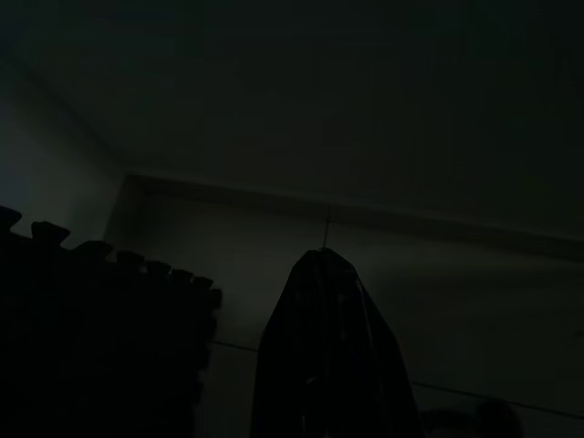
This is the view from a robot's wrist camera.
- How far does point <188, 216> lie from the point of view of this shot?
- about 780 mm
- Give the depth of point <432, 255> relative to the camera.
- about 738 mm
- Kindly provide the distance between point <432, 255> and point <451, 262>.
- about 42 mm
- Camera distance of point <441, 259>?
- about 738 mm
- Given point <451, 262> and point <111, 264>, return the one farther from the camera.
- point <451, 262>
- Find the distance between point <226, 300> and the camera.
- about 708 mm
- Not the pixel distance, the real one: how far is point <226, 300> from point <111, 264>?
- about 292 mm
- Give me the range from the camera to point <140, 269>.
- about 511 mm
